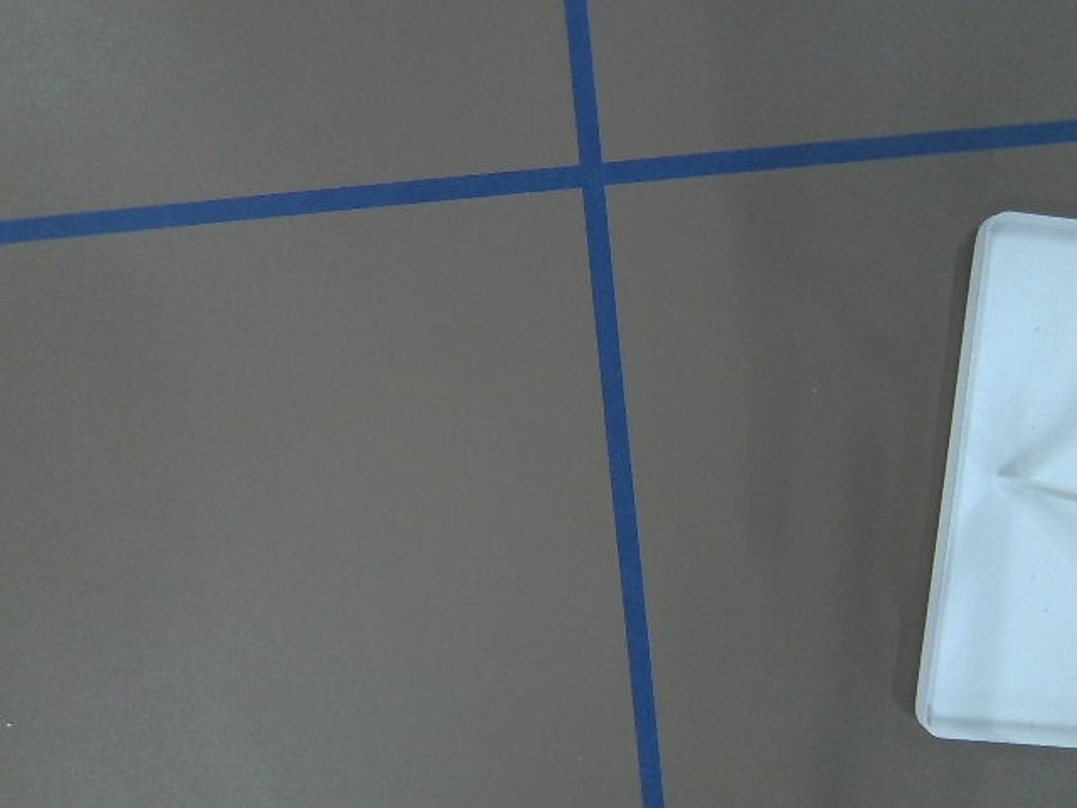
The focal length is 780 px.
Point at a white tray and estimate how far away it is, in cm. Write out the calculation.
Location: (1000, 638)
Edge pixels: (997, 216), (997, 739)
Span in the image = 739 - 216 = 523 px
Actual span ~ 24.3 cm
Distance from the camera = focal length * actual span / span in the image = 780 * 24.3 / 523 = 36.2 cm
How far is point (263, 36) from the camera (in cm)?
33.9
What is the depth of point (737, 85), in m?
0.347
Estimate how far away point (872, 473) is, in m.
0.361
